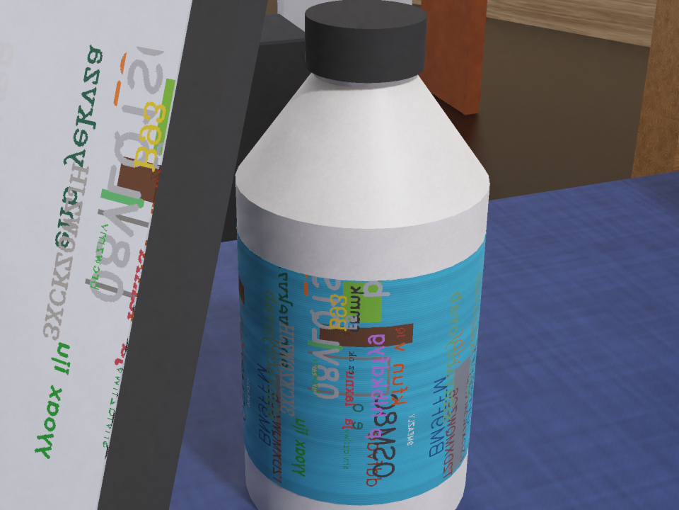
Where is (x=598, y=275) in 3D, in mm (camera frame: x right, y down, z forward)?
(108, 9, 440)

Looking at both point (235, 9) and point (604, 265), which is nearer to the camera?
point (235, 9)

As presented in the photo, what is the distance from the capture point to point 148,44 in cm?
17.4

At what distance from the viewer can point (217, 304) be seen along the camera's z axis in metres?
0.414

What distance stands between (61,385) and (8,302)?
19 mm

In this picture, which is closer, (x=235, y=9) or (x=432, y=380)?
(x=235, y=9)

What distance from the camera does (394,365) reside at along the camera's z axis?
267mm

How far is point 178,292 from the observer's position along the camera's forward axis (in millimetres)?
172

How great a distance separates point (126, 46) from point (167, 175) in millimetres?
23

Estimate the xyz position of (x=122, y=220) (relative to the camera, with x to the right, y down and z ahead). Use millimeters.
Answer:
(-36, -6, 177)

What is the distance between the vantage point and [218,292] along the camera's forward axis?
423 mm

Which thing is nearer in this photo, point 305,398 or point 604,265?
point 305,398

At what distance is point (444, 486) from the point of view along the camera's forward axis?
11.67 inches

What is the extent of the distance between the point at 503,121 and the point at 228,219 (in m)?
1.562

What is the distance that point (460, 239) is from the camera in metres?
0.262

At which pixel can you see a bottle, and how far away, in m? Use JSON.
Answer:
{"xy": [360, 277], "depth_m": 0.255}

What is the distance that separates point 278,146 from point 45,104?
0.284 feet

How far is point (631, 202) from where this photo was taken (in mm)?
509
